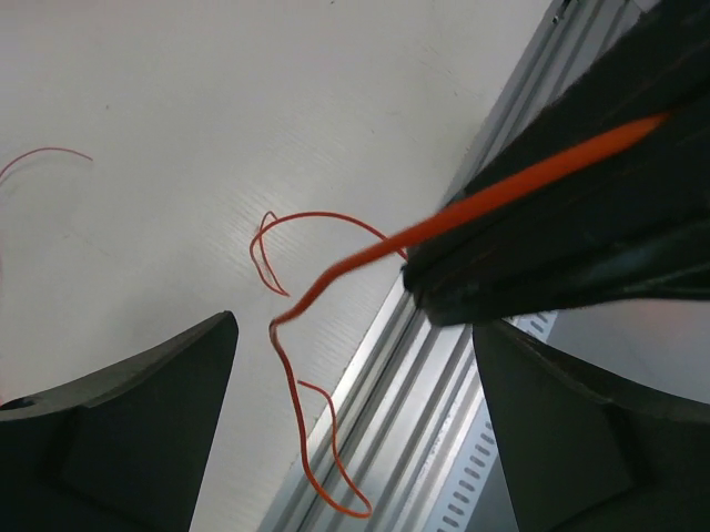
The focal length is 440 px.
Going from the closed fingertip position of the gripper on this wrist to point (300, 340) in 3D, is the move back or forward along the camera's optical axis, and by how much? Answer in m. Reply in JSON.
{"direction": "forward", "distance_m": 0.198}

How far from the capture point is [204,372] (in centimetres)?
12.1

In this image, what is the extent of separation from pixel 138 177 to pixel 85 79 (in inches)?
3.08

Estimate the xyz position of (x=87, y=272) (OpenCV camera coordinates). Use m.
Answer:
(-0.181, -0.003, 0.303)

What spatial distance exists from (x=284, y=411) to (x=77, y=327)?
15.9 centimetres

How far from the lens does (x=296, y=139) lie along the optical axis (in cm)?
35.7

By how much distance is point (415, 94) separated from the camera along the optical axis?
15.79 inches

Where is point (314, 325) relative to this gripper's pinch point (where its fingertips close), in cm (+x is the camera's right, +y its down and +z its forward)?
(-2.4, 2.3, 20.2)

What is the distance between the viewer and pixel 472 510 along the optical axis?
1.251 ft

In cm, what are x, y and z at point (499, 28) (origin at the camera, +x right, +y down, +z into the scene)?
(16.1, -25.8, 44.3)

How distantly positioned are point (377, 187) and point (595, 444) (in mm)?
325

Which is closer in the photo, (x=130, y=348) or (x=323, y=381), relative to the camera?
(x=130, y=348)

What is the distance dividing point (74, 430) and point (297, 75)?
351mm

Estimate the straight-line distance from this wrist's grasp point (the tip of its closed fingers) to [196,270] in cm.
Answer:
20.9

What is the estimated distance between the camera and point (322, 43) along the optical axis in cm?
37.1

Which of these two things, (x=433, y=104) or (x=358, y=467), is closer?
(x=358, y=467)

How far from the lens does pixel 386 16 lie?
0.40 m

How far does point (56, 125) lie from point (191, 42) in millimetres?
117

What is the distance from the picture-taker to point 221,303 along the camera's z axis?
330mm

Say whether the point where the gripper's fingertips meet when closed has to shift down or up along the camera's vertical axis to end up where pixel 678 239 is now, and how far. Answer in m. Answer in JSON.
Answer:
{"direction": "up", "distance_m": 0.021}

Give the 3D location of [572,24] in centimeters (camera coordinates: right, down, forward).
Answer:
(26.4, -29.0, 48.9)

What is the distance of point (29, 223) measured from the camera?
29.4 centimetres

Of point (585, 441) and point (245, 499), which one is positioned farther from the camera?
point (245, 499)

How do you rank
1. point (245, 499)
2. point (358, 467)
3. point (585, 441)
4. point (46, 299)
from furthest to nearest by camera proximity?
point (358, 467)
point (245, 499)
point (46, 299)
point (585, 441)

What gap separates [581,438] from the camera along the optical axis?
7.7 centimetres

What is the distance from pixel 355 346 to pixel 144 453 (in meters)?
0.28

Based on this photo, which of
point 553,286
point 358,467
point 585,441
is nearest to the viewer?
point 553,286
